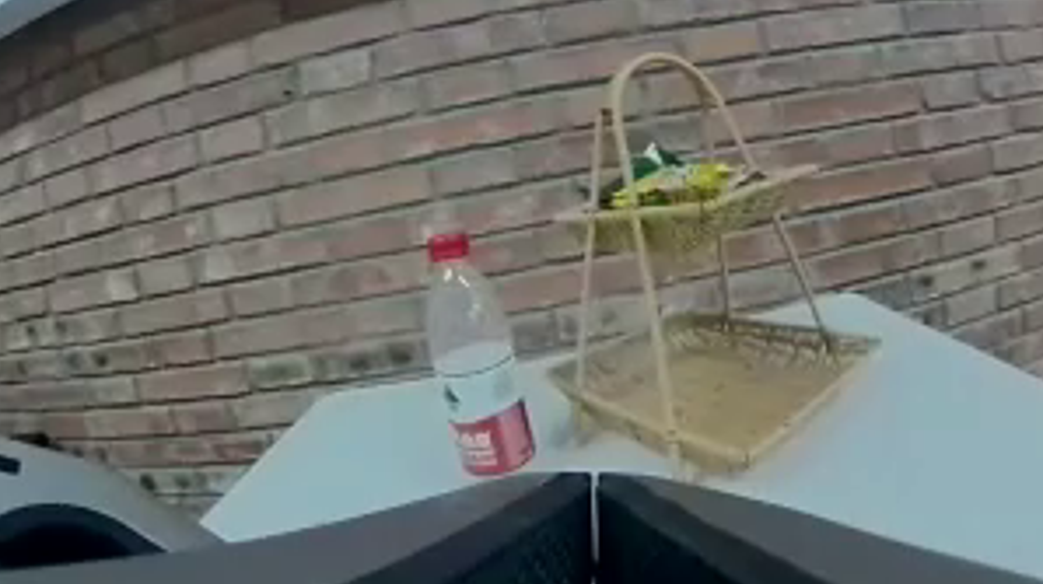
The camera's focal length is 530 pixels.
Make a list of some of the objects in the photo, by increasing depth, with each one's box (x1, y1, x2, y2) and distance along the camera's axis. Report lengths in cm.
plastic bottle: [427, 231, 536, 479]; 39.1 cm
two-tier wicker basket: [550, 52, 875, 472]; 47.3 cm

